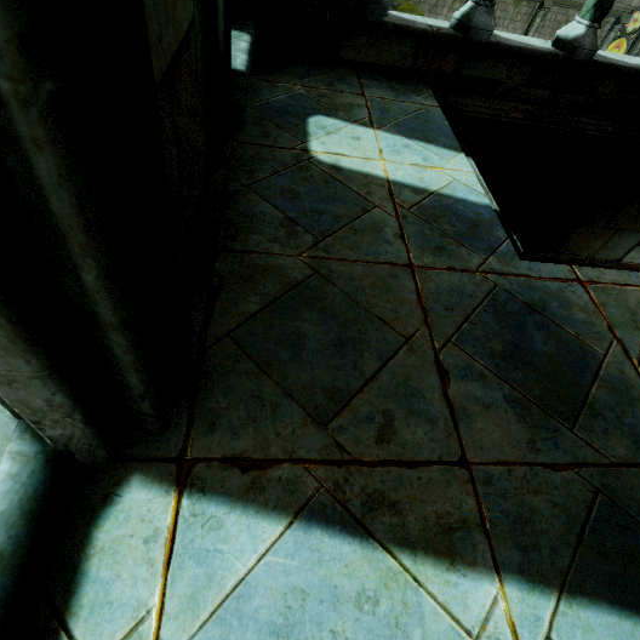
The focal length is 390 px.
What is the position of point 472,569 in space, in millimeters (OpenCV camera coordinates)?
(443, 725, 1167)

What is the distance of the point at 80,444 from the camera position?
3.33 ft

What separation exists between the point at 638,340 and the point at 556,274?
1.52 feet

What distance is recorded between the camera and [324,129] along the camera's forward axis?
2.60 metres

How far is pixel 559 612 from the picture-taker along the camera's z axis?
1.14 m

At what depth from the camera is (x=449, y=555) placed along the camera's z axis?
1176 mm

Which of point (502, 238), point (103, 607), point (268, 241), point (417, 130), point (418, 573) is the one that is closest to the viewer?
point (103, 607)

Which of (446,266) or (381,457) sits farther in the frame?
(446,266)

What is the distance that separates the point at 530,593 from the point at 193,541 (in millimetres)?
975

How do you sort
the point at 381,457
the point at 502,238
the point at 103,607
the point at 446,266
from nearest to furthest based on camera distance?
the point at 103,607
the point at 381,457
the point at 446,266
the point at 502,238

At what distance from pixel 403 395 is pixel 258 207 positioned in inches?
46.5

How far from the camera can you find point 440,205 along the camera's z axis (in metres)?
2.29

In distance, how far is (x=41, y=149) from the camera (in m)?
0.46

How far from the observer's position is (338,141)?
8.31ft

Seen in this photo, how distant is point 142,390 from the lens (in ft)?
3.20

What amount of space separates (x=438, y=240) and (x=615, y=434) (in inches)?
44.8

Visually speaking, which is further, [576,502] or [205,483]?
[576,502]

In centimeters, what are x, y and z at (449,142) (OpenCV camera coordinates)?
(93, -129, 279)

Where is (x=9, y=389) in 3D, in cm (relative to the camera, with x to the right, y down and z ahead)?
(-62, 14, 76)

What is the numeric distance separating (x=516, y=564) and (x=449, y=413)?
18.8 inches

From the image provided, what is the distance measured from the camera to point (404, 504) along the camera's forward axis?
1237mm

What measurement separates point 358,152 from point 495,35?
6.79ft

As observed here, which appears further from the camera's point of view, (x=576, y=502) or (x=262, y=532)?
(x=576, y=502)
